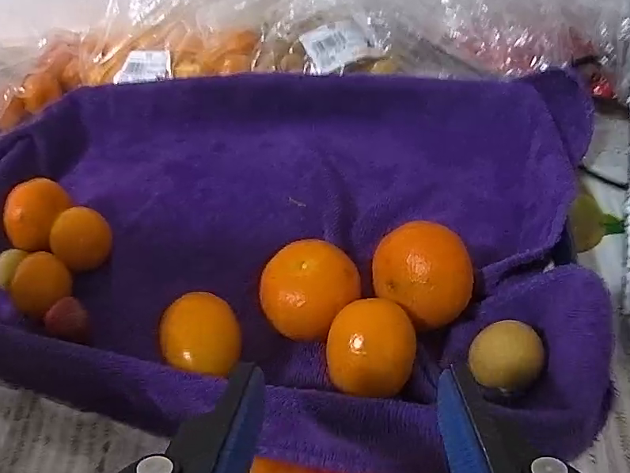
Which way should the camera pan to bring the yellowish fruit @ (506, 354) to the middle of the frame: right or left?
right
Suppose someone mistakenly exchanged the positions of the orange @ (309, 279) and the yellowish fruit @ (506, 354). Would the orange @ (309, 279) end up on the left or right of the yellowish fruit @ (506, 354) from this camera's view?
right
